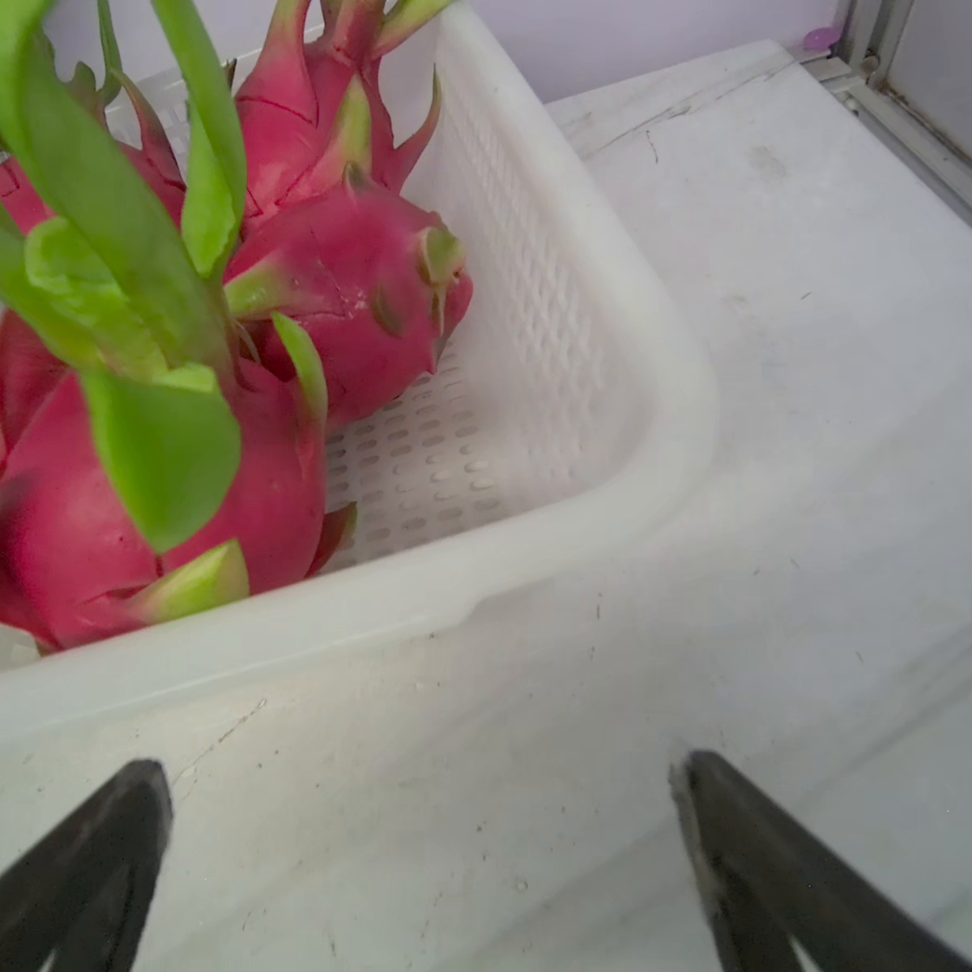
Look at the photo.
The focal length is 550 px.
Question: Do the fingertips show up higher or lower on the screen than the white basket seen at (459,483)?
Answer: lower

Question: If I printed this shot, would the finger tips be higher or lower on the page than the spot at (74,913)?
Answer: higher

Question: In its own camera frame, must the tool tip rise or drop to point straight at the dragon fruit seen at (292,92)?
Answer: up

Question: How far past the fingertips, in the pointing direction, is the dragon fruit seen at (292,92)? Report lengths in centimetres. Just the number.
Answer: 23.5

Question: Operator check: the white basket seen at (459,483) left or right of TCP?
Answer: right

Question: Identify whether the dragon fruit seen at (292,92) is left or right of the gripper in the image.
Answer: left

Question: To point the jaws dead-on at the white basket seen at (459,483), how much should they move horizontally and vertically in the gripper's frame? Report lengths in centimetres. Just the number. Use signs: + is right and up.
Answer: (1.8, -2.3)

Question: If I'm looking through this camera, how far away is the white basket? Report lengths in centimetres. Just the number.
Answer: 24.1

